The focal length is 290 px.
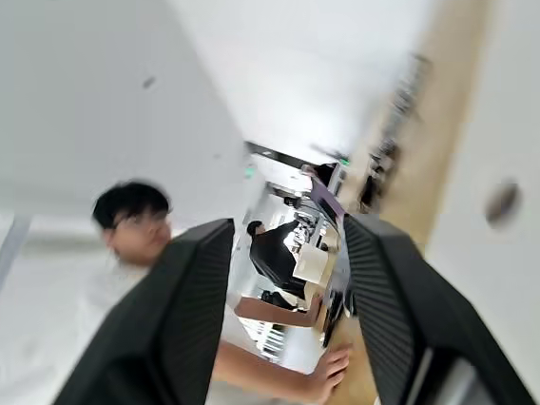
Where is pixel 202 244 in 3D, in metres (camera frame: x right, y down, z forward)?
(-0.018, 0.011, 0.076)

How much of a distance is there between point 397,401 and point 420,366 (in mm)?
14

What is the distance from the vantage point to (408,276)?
6.4 cm

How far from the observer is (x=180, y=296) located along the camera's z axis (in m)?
0.062

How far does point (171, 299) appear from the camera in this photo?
6.1 cm

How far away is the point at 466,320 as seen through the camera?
0.055 meters

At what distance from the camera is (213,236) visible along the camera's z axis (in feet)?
0.272

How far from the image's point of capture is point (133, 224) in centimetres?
84.3

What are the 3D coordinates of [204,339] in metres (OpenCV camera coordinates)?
(-0.017, 0.037, 0.075)

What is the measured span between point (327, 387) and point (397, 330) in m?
0.700

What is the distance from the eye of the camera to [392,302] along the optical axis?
0.064 m

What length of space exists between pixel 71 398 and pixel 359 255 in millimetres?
73

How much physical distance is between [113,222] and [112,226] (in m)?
0.012

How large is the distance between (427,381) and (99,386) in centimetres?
6.0

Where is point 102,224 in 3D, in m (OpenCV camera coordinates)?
(-0.497, 0.067, 0.847)

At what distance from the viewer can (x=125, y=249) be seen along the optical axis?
33.41 inches

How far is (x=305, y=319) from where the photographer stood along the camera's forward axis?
1.064 metres
